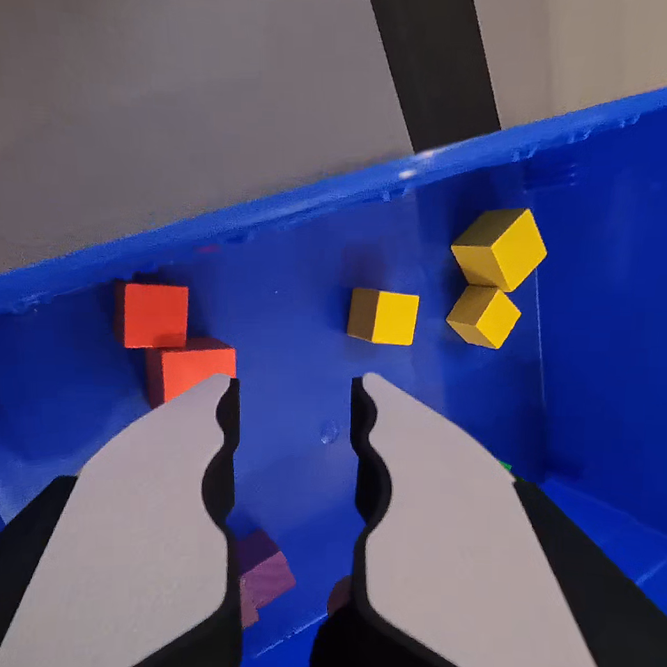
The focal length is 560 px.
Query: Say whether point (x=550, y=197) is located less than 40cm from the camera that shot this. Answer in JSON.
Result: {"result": true}
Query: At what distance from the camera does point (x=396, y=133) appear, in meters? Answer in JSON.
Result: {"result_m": 0.245}
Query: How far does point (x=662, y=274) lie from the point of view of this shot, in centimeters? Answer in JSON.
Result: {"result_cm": 24.5}
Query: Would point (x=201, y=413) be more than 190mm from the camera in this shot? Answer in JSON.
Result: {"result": false}
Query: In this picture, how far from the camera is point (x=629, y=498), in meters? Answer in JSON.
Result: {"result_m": 0.284}
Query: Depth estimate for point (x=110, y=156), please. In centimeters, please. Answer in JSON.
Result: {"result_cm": 18.9}
